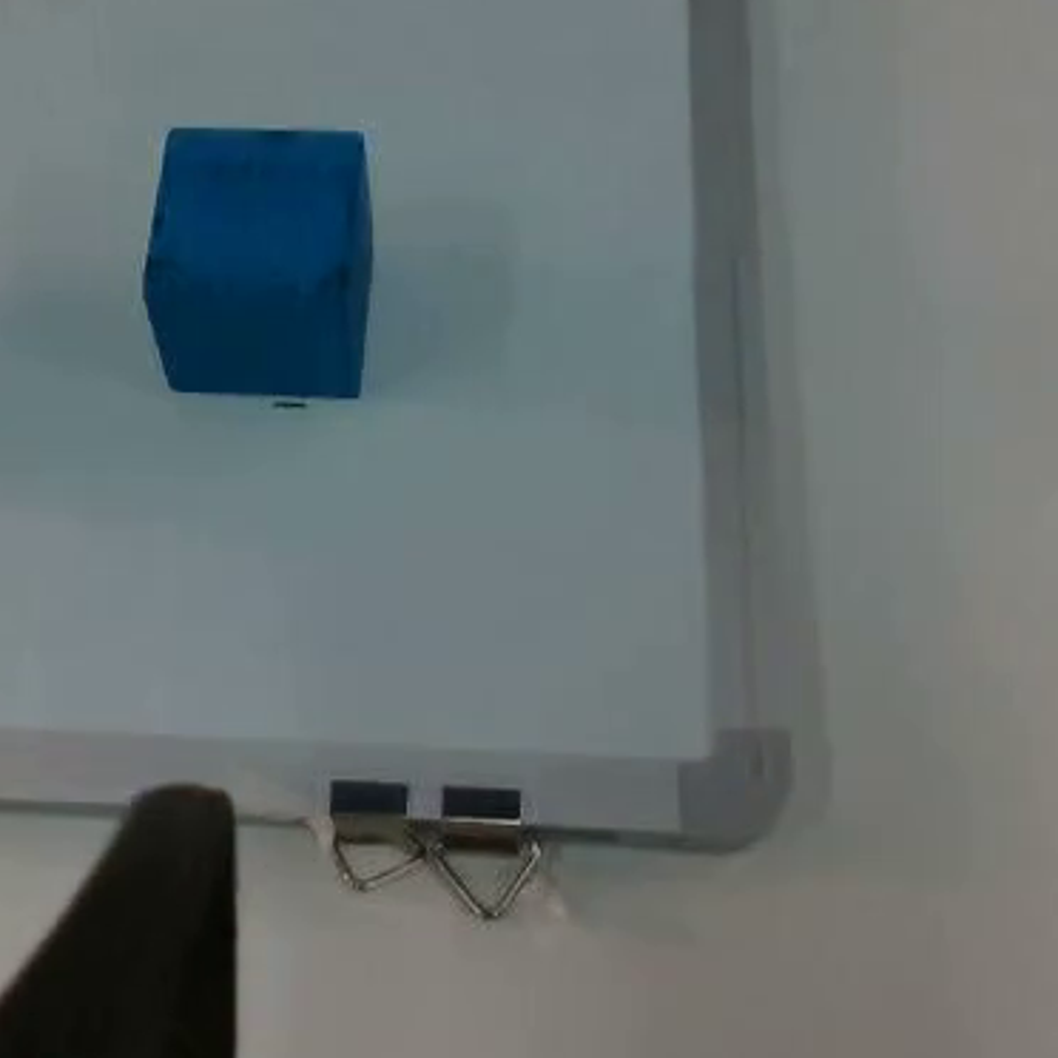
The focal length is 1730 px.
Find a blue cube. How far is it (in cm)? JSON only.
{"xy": [260, 237], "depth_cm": 41.7}
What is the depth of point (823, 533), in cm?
42.7
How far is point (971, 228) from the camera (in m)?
0.47
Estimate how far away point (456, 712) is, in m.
0.41
